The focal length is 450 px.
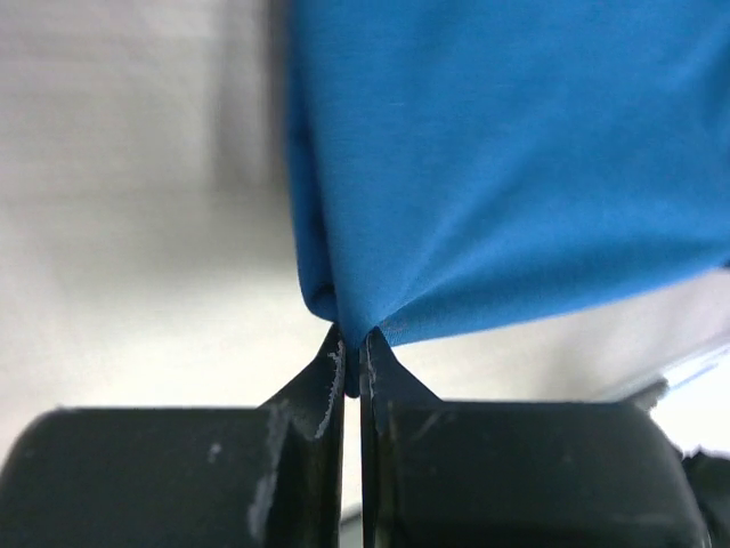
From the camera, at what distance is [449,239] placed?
0.165 m

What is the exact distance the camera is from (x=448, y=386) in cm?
28.1

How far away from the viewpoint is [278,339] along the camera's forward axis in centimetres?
18.7

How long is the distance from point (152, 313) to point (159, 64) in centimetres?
7.9

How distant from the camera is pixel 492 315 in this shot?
18.0 cm

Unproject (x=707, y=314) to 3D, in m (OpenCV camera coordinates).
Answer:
(0.386, 0.043, 0.500)

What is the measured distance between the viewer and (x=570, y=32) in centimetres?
17.2

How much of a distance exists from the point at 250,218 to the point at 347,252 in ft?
0.122

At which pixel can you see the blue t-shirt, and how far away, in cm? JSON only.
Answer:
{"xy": [502, 160], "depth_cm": 17.3}

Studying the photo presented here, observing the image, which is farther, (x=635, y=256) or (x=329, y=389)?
(x=635, y=256)

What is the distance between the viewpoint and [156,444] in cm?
3.2

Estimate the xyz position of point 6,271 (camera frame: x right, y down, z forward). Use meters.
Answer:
(-0.099, -0.001, 0.122)

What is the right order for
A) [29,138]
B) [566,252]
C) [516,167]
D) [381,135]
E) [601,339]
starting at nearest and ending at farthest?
[29,138] < [381,135] < [516,167] < [566,252] < [601,339]

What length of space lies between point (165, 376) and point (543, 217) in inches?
6.41

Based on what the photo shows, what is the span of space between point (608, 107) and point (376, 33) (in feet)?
0.404

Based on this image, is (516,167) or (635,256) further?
(635,256)

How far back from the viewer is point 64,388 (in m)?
0.149

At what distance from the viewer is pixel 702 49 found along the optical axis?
0.702 feet
